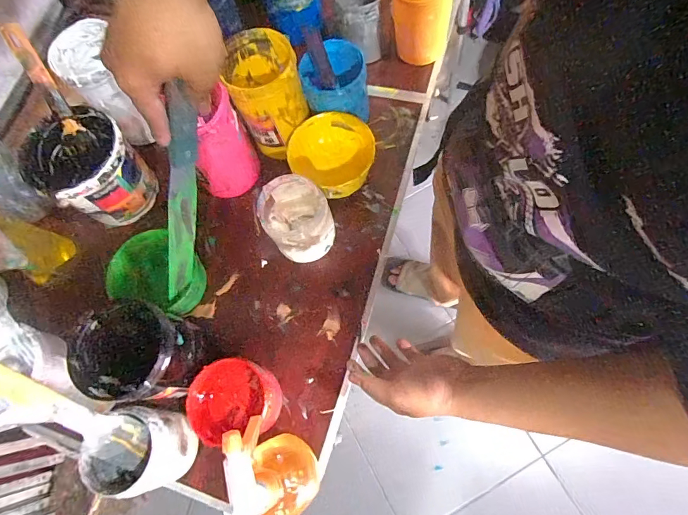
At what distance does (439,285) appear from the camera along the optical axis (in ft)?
3.234

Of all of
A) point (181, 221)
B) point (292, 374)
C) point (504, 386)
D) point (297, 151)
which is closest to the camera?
point (504, 386)

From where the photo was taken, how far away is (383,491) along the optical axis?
103.6 centimetres

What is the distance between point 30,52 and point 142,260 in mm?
277

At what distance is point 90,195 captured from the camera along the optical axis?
1.639 feet

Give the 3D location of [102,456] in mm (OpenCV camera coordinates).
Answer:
(-245, 202, 407)

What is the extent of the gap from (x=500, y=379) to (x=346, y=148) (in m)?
0.367

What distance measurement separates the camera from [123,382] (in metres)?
0.416

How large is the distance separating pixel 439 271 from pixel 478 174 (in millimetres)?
656

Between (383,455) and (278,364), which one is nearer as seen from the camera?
(278,364)

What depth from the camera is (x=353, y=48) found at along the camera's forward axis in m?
0.537

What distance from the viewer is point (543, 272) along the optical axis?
32.1cm

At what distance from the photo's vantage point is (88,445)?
397 millimetres

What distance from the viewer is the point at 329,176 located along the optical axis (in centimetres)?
55.8

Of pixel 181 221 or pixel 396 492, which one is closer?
pixel 181 221

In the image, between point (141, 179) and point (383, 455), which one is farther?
point (383, 455)

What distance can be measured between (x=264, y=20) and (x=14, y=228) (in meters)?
0.455

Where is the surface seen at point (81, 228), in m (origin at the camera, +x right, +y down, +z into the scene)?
(-0.419, -0.046, 0.631)

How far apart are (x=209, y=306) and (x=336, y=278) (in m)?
0.174

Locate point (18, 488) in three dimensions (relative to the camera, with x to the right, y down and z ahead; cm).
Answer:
(-75.4, 53.6, 92.5)

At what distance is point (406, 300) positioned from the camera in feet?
3.957

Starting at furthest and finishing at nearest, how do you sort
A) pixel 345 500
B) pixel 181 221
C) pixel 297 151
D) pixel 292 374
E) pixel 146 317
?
pixel 345 500 → pixel 297 151 → pixel 292 374 → pixel 146 317 → pixel 181 221

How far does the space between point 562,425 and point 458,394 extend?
0.078 meters
